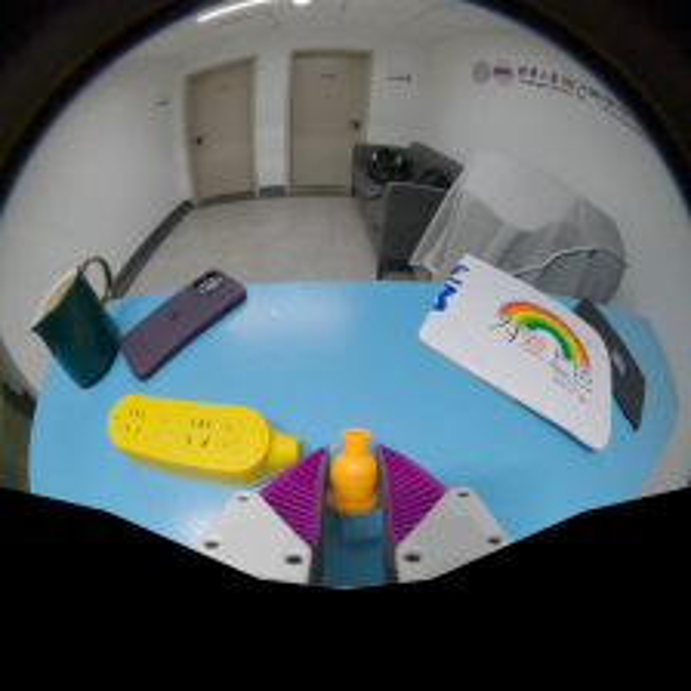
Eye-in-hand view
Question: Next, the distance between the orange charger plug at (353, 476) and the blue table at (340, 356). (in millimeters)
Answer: 139

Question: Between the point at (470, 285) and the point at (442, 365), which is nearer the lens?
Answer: point at (442, 365)

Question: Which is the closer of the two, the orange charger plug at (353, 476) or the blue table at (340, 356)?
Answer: orange charger plug

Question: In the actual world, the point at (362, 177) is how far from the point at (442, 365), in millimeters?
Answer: 2465

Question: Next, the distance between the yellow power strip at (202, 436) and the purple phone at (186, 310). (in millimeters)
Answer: 168

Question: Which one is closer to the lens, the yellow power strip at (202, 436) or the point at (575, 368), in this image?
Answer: yellow power strip at (202, 436)

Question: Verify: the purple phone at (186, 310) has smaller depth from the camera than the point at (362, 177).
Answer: yep

